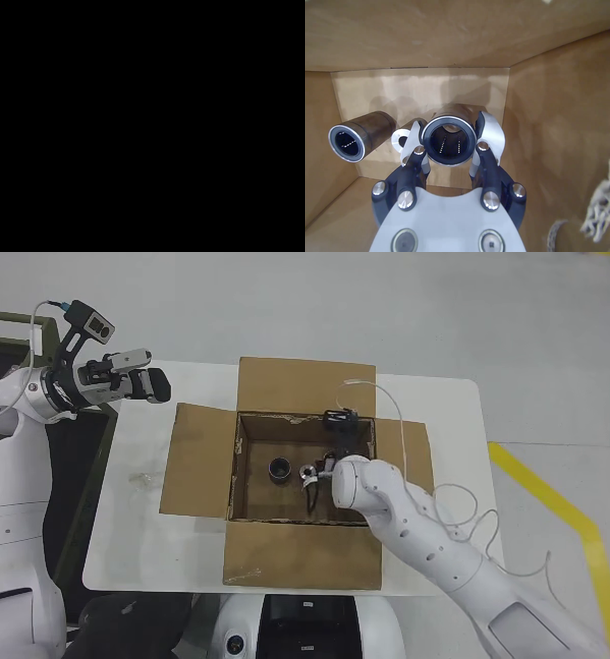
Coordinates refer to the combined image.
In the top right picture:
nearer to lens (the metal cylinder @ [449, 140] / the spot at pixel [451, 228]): The spot at pixel [451, 228].
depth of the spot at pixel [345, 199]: 188 mm.
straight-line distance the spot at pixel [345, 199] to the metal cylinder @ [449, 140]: 230 mm.
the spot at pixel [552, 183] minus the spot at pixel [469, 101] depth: -99 mm.
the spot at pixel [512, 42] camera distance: 63 mm.
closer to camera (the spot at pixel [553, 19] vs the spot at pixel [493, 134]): The spot at pixel [553, 19].
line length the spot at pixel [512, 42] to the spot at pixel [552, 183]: 94 mm.
